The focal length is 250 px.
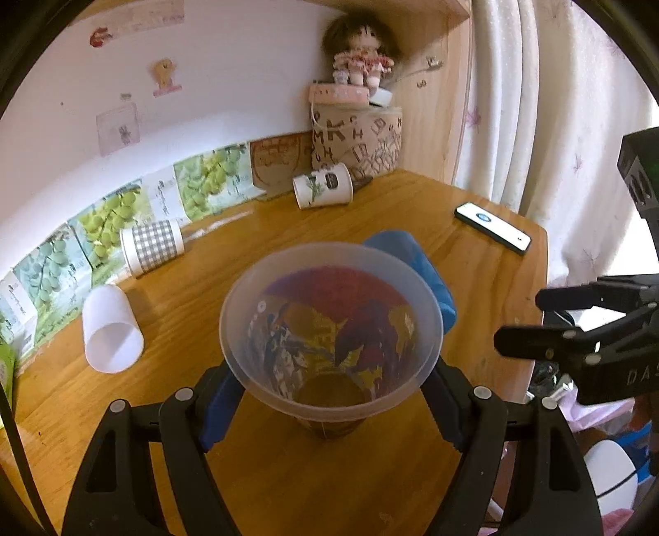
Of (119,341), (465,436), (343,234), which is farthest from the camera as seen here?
(343,234)

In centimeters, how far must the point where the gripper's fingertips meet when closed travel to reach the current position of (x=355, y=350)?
3.6

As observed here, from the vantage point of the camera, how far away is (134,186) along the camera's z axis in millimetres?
305

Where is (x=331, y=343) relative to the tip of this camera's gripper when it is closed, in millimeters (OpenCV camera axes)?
(2, 10, 32)

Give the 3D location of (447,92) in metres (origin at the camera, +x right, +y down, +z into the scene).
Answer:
(0.263, -0.409, 0.411)

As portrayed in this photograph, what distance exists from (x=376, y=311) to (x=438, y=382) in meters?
0.059

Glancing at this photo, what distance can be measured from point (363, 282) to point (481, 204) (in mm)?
482

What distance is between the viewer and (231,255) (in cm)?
31.5

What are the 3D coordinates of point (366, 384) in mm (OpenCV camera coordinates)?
(26, 77, 166)

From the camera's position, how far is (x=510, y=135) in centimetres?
40.3

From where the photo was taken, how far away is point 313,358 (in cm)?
17.0

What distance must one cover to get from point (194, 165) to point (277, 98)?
21.6cm

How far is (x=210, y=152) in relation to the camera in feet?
1.247

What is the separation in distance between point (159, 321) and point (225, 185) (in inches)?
12.28

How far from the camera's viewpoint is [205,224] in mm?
382

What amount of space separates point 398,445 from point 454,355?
0.098 meters

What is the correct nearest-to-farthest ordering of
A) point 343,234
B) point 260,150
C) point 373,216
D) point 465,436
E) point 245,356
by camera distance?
point 465,436 < point 245,356 < point 343,234 < point 373,216 < point 260,150

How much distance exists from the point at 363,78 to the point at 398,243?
17.36 inches

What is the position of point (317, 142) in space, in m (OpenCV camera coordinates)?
(-0.027, -0.294, 0.506)

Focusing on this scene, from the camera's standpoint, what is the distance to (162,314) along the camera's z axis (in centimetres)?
23.4

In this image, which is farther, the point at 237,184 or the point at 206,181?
the point at 237,184

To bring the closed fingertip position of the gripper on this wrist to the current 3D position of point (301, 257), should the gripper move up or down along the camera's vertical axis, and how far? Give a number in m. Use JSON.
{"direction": "up", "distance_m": 0.044}

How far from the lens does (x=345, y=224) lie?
14.66 inches

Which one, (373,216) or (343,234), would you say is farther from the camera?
(373,216)

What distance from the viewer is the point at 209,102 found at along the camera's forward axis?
32.7 cm

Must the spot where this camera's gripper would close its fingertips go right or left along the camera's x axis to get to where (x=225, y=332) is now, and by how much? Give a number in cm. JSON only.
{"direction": "left", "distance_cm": 4.0}

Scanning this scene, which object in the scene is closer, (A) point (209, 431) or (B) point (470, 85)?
(A) point (209, 431)
